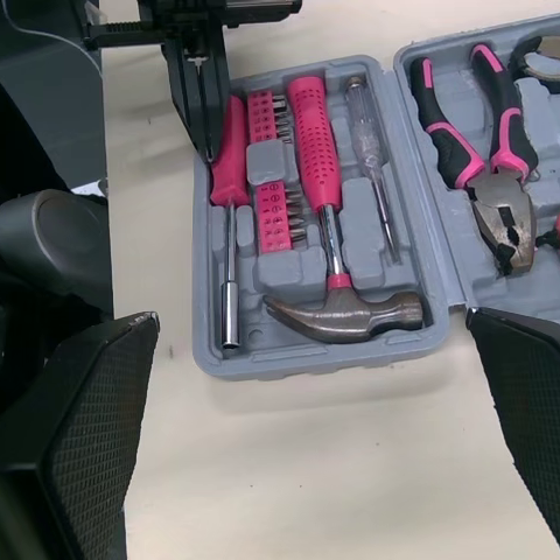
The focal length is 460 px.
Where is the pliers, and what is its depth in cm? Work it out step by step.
Location: (502, 204)
Edge pixels: (441, 174), (532, 147)
Apparent size = sqrt((532 - 441)**2 + (174 - 147)**2) = 95 px
True size ~ 4.8 cm
Depth = focal length * true size / apparent size = 460 * 4.8 / 95 = 23.2 cm
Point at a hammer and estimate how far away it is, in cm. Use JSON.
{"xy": [345, 320], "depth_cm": 22.5}
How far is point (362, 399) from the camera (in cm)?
21.9
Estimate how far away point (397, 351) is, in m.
0.210
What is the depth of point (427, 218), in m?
0.235
